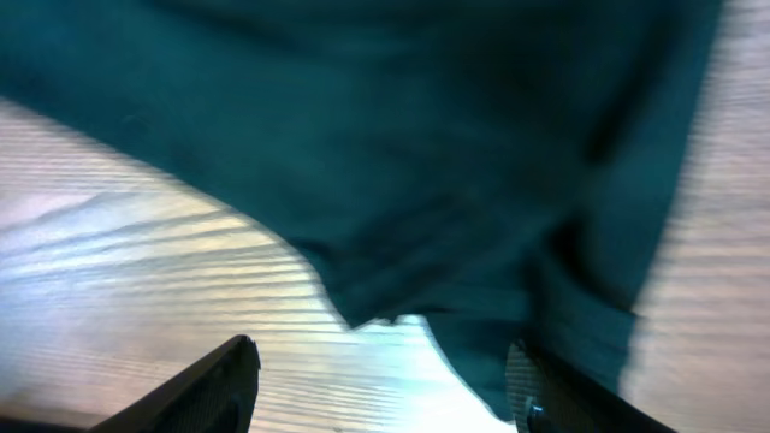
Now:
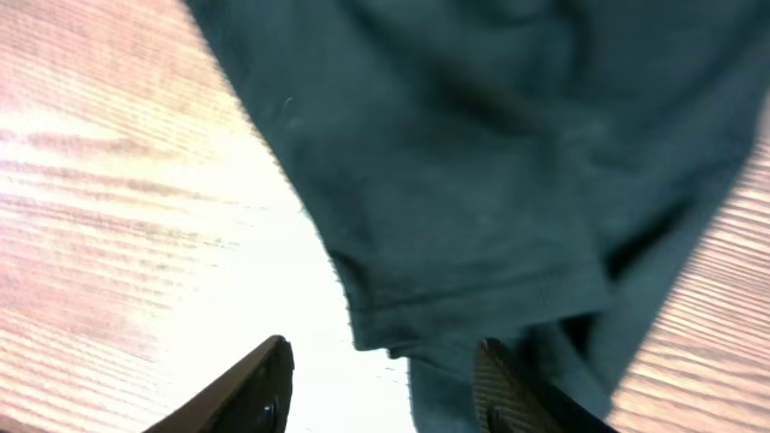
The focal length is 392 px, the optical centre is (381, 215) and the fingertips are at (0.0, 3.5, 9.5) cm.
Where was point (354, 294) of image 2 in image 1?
[326, 274]
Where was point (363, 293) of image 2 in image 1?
[334, 271]
